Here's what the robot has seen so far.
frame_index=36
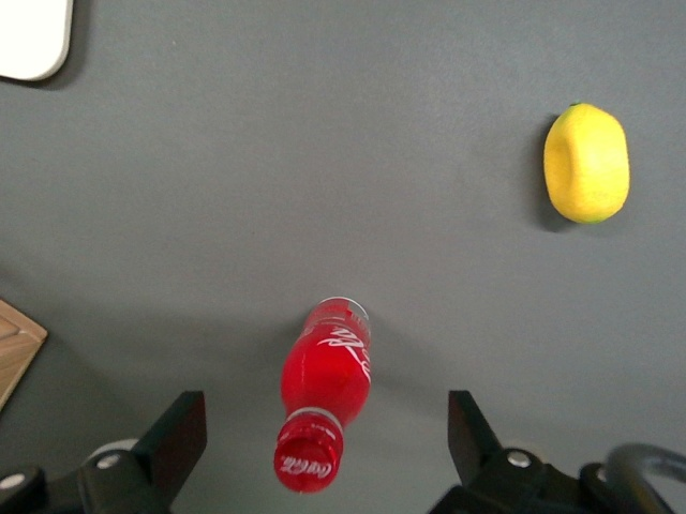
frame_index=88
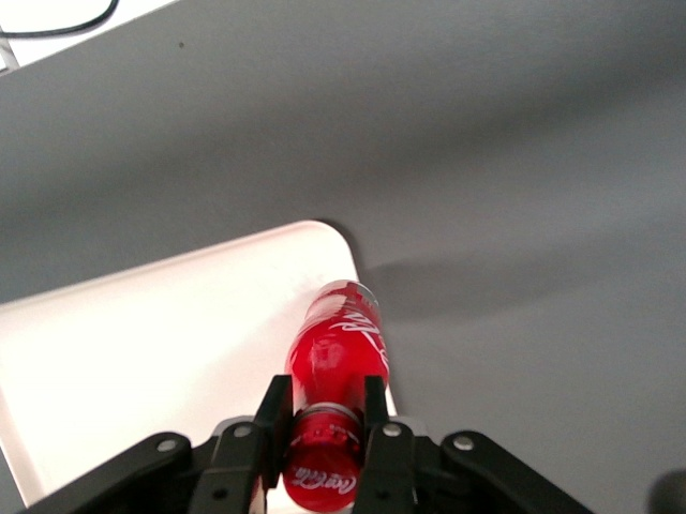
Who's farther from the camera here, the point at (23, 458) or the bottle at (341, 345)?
point at (23, 458)
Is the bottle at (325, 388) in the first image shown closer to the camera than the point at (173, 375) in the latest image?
yep
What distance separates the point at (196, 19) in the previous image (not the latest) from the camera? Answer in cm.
31.7
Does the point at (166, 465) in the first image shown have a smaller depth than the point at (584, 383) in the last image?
yep
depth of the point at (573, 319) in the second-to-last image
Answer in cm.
34.0
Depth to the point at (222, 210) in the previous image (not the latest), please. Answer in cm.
33.5
